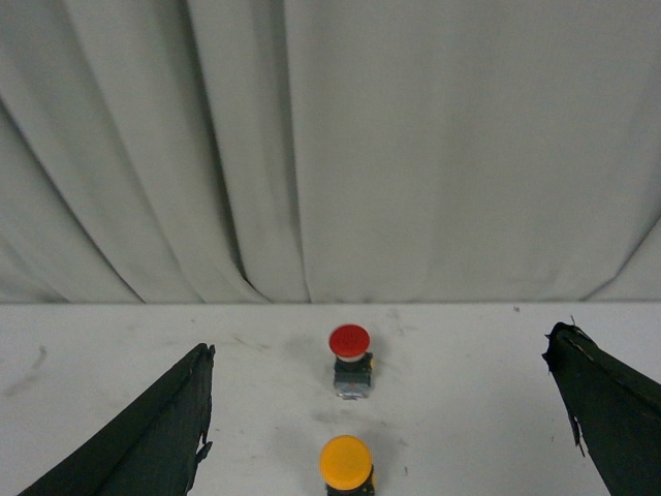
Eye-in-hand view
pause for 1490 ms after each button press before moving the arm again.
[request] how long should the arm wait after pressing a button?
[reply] it should wait 1490 ms after each press.
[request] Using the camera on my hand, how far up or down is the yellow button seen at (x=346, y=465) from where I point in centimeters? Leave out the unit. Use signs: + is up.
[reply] -19.6
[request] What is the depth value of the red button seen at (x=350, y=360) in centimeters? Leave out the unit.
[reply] 37.1
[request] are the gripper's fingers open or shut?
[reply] open, nothing between the tips
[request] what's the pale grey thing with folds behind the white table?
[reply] it looks like a curtain hanging behind the table.
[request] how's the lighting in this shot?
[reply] soft and fairly even
